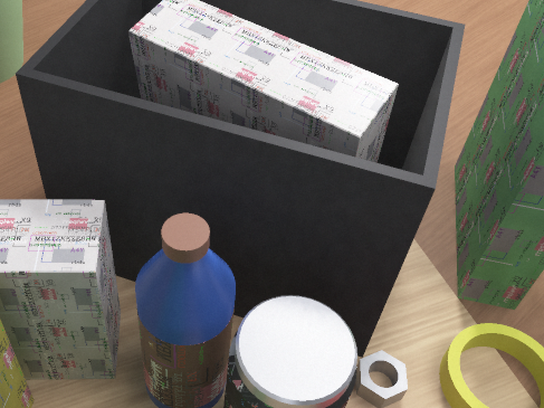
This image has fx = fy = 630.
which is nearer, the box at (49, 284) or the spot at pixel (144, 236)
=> the box at (49, 284)
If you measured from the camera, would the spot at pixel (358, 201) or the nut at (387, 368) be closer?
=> the spot at pixel (358, 201)
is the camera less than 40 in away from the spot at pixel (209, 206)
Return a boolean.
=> true
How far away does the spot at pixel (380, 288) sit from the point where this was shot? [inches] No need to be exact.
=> approximately 19 in
